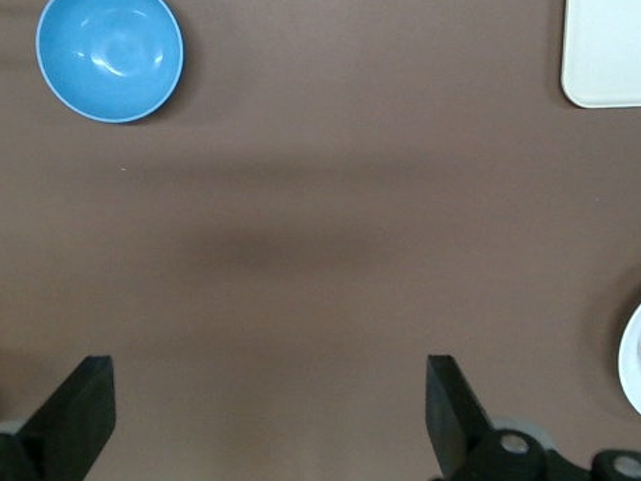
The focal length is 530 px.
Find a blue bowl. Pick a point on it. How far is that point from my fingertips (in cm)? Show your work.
Where the fingertips would meet: at (272, 366), depth ≈ 16.4 cm
Blue bowl: at (108, 44), depth ≈ 52.9 cm
Forward = object depth − fingertip depth = 52.9 − 16.4 = 36.5 cm
Right of the fingertips ≈ -18.8 cm
Down from the fingertips ≈ -18.5 cm
Total distance = √(forward² + right² + down²) = √(36.5² + (-18.8)² + (-18.5)²) = 45.0 cm
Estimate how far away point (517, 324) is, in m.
0.617
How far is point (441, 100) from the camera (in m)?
0.563
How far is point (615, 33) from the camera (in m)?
0.556
